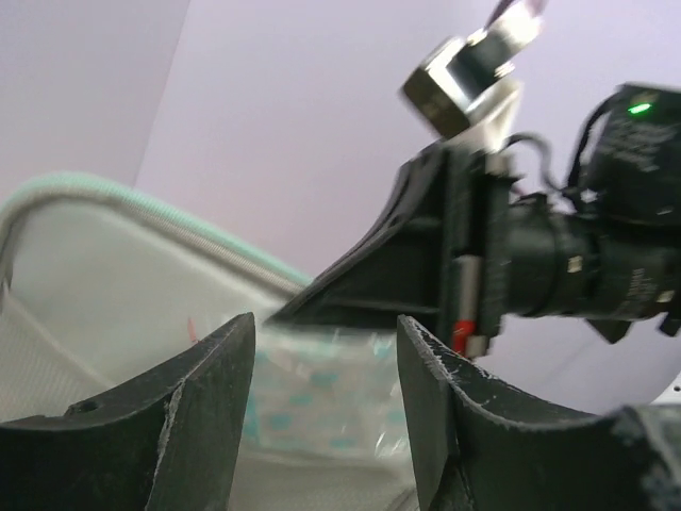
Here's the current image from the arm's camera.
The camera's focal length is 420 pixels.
Sideways move to line up with the green light at (642, 106), please.
(a) right: 0.144 m
(b) left: 0.144 m
a
Work out how far the green light at (642, 106) is from the camera's viewpoint.
(a) 0.188 m
(b) 0.104 m
a
